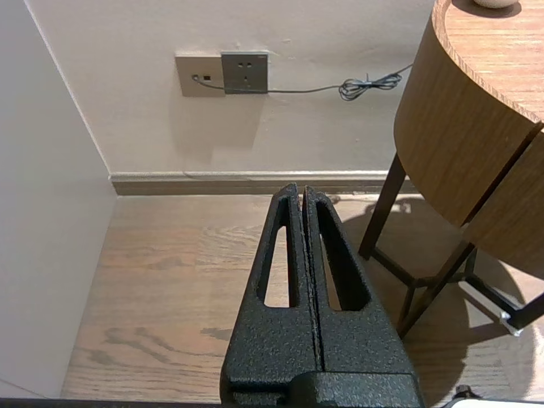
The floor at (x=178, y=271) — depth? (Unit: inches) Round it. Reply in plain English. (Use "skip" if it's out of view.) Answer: The photo places the floor at (x=178, y=271) at a depth of 30 inches.
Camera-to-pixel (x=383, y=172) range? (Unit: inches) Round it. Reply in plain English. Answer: The camera's distance to pixel (x=383, y=172) comes out to 35 inches.
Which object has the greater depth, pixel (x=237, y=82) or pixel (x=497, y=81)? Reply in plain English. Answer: Between pixel (x=237, y=82) and pixel (x=497, y=81), the one lying at greater depth is pixel (x=237, y=82).
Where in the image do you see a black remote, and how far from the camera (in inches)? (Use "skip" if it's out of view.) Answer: skip
